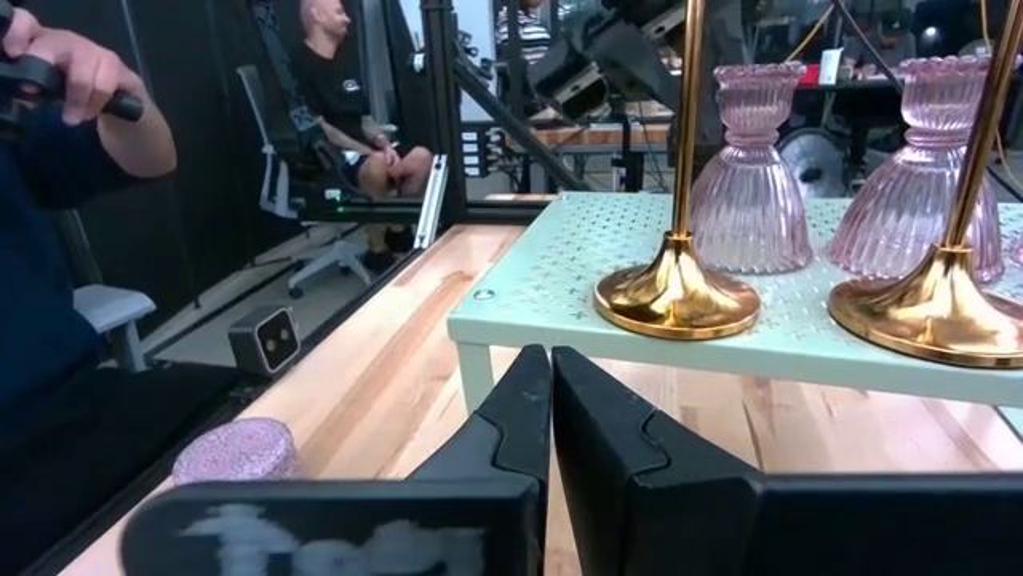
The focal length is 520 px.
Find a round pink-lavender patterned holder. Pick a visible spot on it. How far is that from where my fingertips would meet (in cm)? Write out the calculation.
Where the fingertips would meet: pixel (559, 375), depth ~ 10.9 cm
Round pink-lavender patterned holder: pixel (246, 450), depth ~ 28.9 cm
Forward = object depth - fingertip depth = 28.9 - 10.9 = 18.0 cm
Right of the fingertips ~ -15.6 cm
Down from the fingertips ~ 7.3 cm
Straight-line distance = sqrt(forward**2 + right**2 + down**2) = sqrt(18.0**2 + (-15.6)**2 + 7.3**2) = 24.9 cm
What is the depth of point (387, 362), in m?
0.447
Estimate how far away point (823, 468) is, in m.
0.308
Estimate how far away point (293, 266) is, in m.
3.075
